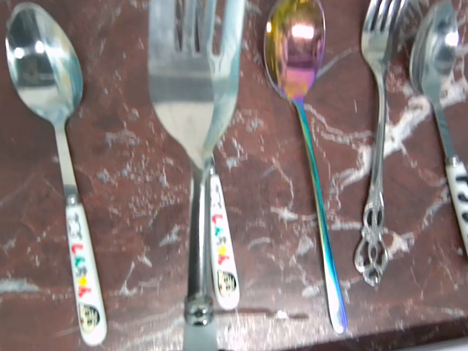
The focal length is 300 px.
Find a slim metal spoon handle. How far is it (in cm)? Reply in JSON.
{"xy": [332, 285], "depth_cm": 21.0}
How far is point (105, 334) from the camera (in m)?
0.186
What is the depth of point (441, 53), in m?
0.185
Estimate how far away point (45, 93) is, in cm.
16.5
